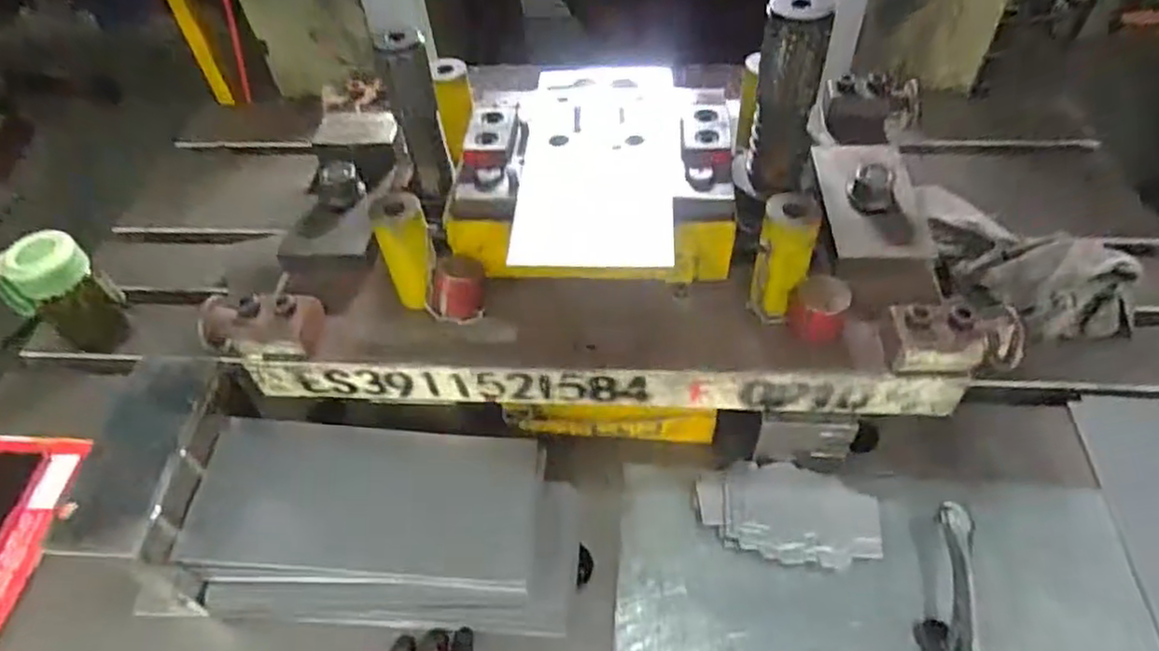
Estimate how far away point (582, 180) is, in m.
0.579
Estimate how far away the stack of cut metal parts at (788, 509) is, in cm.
57.1
